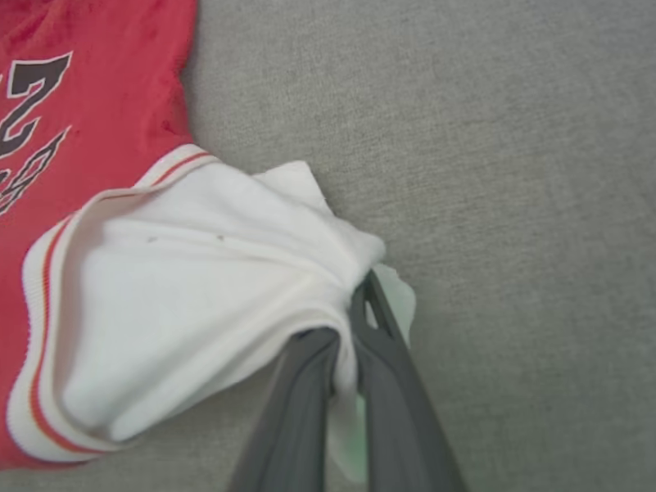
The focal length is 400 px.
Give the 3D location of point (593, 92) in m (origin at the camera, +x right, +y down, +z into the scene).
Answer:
(0.106, -0.062, 0.155)

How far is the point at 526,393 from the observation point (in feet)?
0.419

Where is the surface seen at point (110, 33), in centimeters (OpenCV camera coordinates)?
(-13.6, -13.3, 25.3)

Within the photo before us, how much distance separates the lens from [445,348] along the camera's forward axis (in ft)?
0.454

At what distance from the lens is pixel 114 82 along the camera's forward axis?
228 millimetres

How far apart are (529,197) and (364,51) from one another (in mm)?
105

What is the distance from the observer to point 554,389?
4.95 inches

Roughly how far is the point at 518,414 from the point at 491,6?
0.587ft

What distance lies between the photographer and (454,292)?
14.3 cm

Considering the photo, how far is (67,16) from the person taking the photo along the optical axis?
27.2 centimetres

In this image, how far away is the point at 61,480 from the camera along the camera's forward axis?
0.533 feet

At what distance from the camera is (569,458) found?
119 millimetres

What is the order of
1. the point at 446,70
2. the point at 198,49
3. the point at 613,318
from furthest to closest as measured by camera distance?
1. the point at 198,49
2. the point at 446,70
3. the point at 613,318

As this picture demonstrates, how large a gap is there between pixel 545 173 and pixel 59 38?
0.307 meters

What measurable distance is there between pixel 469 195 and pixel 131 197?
13.4 centimetres

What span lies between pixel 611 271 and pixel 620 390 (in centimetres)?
3.9

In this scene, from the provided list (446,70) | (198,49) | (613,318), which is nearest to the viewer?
(613,318)

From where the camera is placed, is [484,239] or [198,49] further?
[198,49]

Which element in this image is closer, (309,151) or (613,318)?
(613,318)

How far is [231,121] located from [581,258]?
162 mm

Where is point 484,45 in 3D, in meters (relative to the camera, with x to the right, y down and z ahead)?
(0.070, -0.090, 0.177)

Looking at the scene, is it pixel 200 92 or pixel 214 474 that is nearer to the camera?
pixel 214 474

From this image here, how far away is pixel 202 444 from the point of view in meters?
0.150
